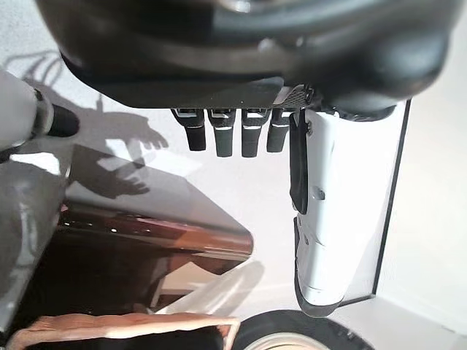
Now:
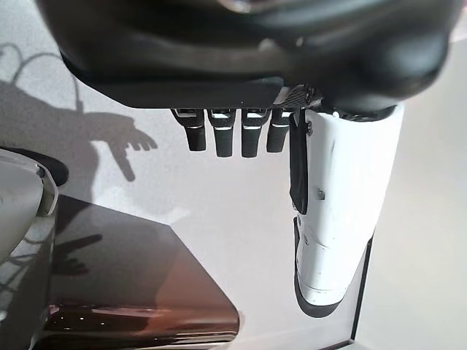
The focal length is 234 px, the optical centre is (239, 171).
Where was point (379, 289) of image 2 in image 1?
[401, 244]
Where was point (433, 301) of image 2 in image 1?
[459, 252]
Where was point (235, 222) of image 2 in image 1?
[249, 175]
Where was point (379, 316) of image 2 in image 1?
[401, 271]
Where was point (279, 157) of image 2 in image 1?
hidden
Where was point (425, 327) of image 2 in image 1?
[450, 277]
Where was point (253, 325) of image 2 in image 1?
[273, 275]
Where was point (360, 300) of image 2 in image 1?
[381, 257]
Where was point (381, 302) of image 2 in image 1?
[403, 257]
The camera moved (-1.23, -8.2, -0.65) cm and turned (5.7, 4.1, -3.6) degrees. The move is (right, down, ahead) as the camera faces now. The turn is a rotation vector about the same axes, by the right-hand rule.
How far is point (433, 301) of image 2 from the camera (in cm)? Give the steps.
Match in image 1: (459, 252)
Lens distortion: small
With the camera's turn undone = (459, 252) rotated by (-5.7, -4.1, 3.6) degrees = (432, 286)
Disparity in y = 286 - 301 = -15 px
Pixels from centre = 286 - 171 = 115 px
Depth = (focal length * move down - pixels from centre * move ahead) / disparity = (234 * (-8.2) - 115 * (-0.65)) / (-15) = (-1918.8 - (-74.75)) / (-15) = -1844.05 / (-15) = 122.9 cm
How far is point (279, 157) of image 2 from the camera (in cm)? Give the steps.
Match in image 1: hidden, so can't triangulate
Depth ~ 97.3 cm
